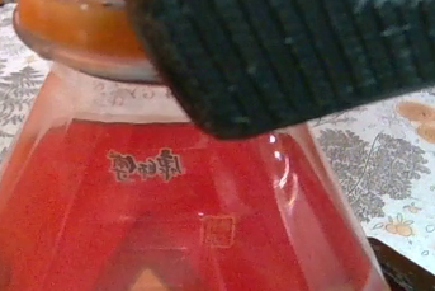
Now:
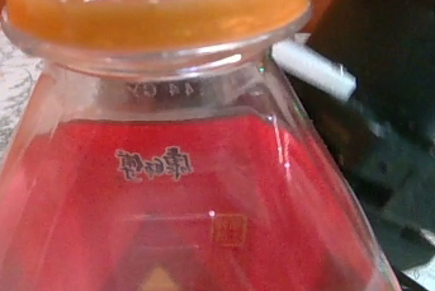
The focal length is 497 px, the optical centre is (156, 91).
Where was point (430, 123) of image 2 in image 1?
moved
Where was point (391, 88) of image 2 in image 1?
moved
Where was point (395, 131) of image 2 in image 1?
moved
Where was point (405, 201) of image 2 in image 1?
moved
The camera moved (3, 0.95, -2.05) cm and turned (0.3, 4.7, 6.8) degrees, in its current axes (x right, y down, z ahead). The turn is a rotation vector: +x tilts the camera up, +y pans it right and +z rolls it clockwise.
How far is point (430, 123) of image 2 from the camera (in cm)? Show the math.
Match in image 1: it moved, so can't triangulate
Depth ≈ 16.1 cm
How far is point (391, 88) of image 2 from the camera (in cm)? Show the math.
Match in image 1: it moved, so can't triangulate
Depth ≈ 16.0 cm
